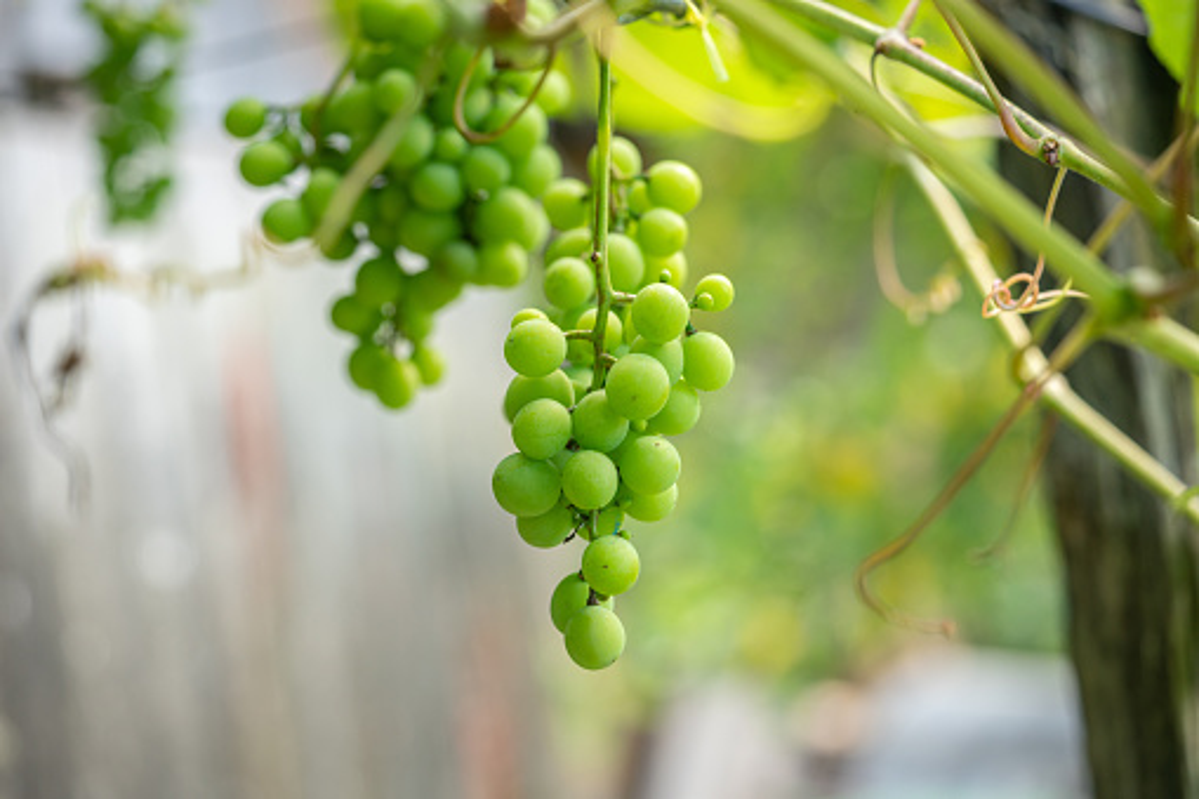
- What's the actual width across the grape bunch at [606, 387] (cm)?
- Around 5.2 cm
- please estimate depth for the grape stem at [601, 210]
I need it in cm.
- Around 43.9 cm
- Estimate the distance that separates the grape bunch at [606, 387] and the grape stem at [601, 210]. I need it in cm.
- Around 4.8 cm
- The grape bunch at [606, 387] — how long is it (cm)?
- Around 13.1 cm
